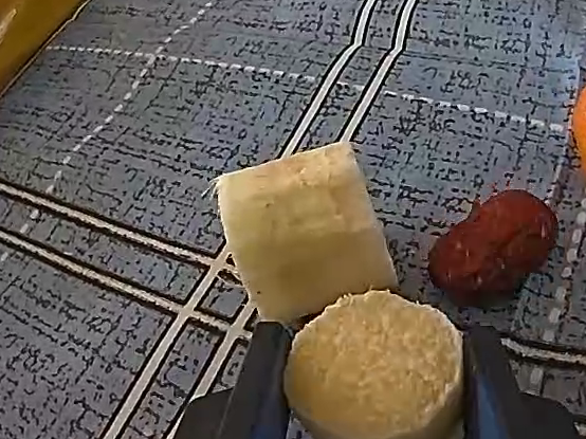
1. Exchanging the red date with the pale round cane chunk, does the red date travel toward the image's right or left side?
Left
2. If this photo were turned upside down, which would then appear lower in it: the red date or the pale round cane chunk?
The red date
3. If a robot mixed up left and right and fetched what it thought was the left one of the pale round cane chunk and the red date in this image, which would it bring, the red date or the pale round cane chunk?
The red date
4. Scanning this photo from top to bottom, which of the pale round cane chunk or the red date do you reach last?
The pale round cane chunk
